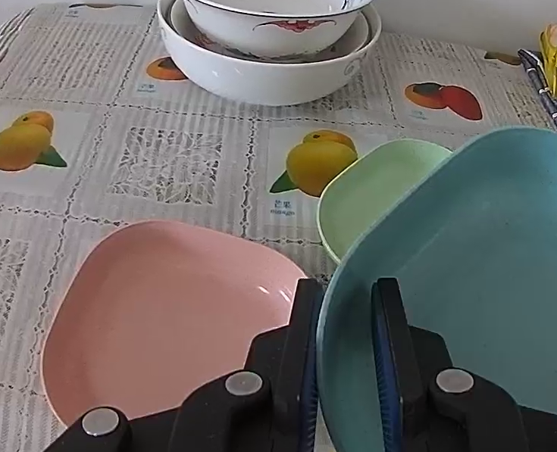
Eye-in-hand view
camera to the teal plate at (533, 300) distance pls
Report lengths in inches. 5.4
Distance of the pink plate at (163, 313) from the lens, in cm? 26.7
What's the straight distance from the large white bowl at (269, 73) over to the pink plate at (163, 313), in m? 0.181
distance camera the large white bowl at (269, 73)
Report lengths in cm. 32.5
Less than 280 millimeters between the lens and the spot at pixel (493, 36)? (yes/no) No
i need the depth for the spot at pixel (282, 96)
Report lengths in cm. 35.5
